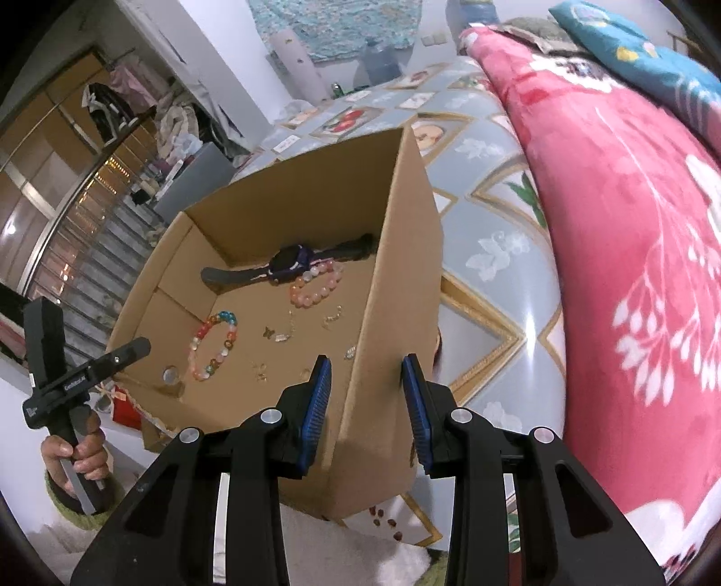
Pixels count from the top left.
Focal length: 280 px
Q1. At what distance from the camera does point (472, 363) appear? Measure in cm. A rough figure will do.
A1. about 19 centimeters

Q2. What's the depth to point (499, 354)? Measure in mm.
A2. about 186 millimeters

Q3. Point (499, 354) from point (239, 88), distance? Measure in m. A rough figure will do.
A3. about 2.07 meters

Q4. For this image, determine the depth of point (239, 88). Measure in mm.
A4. about 1314 millimeters

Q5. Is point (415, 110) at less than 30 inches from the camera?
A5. yes

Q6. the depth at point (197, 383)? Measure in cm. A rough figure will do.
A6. about 28 centimeters

